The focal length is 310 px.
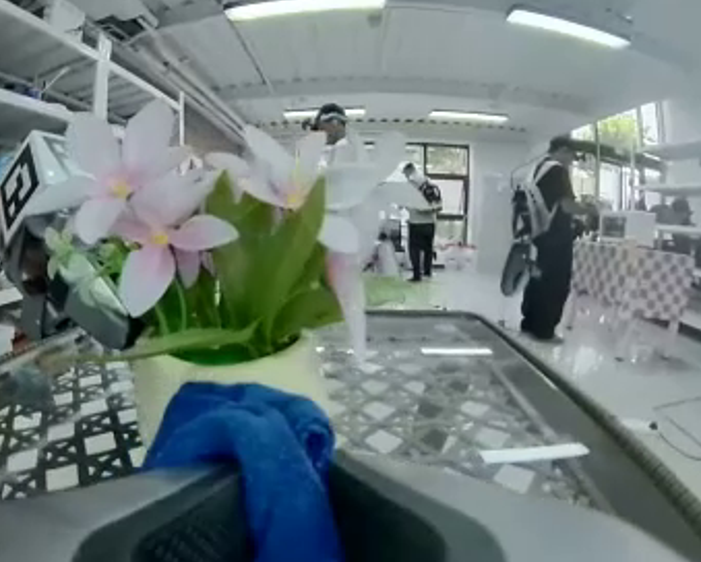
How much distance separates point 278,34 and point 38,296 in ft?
12.464

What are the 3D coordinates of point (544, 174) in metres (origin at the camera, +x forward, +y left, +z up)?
(2.086, -1.398, 0.754)

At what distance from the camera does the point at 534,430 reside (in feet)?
0.728

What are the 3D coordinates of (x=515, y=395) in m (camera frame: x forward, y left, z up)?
(0.273, -0.156, -0.103)

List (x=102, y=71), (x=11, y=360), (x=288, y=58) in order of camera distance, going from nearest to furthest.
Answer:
(x=11, y=360)
(x=102, y=71)
(x=288, y=58)

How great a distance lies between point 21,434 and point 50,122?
70.16 inches

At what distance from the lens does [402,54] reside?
339.8cm

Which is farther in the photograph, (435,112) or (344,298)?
(435,112)

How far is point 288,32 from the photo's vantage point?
2.808 meters

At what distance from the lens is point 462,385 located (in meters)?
0.297

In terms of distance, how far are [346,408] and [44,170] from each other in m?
0.297

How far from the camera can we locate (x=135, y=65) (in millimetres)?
2312

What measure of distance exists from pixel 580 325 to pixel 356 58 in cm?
381.8

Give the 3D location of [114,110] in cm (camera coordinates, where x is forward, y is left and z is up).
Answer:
(198.2, 189.1, 147.7)

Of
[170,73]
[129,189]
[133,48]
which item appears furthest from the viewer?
[170,73]

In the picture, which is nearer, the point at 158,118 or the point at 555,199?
the point at 158,118

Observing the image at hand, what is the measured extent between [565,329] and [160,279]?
10.509 ft

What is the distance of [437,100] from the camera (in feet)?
14.356

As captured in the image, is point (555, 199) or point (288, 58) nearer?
point (555, 199)

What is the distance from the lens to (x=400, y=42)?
10.261 ft

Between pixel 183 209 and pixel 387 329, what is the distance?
0.368m

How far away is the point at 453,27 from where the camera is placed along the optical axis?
277.8cm

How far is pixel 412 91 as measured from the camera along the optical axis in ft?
13.525
